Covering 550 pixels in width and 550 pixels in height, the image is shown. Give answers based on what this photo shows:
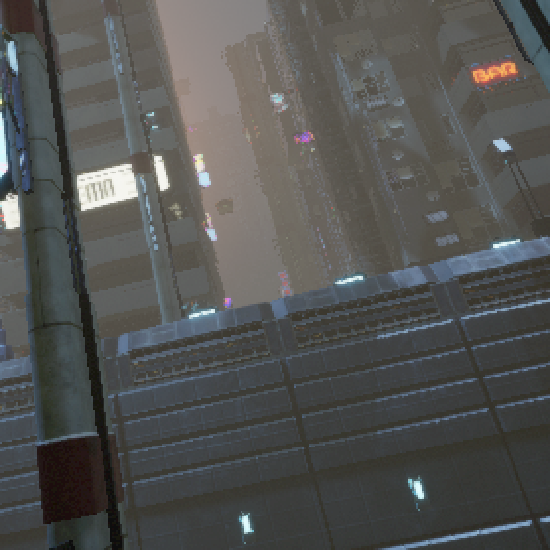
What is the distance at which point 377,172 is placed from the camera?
119 ft

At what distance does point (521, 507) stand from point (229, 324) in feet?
33.8

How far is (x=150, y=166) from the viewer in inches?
1105

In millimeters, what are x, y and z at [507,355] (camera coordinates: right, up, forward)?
(7297, -2311, 23156)

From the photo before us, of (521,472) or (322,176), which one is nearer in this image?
(521,472)

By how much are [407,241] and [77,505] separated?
27415 mm

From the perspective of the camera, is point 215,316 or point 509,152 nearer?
point 215,316

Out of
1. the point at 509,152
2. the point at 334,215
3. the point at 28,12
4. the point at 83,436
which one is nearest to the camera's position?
the point at 83,436

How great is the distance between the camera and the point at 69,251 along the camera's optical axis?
38.9 ft

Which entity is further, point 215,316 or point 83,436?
point 215,316

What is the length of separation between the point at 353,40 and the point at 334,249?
23.6 meters

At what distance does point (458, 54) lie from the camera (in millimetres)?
36994

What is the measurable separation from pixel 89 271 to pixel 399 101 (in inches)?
807

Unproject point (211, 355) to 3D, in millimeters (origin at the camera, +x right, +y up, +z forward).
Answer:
(-2396, -2739, 23607)

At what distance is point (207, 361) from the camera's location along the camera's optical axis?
936 inches

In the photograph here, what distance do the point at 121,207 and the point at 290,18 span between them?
16.9 m

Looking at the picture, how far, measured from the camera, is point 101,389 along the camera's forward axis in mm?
11394

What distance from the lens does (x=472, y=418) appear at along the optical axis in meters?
22.8

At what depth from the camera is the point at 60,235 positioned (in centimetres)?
1125

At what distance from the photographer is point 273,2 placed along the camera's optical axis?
45.5 metres

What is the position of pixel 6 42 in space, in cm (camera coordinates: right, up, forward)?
(-550, 476, 1170)

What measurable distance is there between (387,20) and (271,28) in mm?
23344

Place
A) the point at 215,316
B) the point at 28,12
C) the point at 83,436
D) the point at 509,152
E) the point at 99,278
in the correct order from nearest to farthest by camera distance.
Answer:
the point at 83,436
the point at 28,12
the point at 215,316
the point at 509,152
the point at 99,278
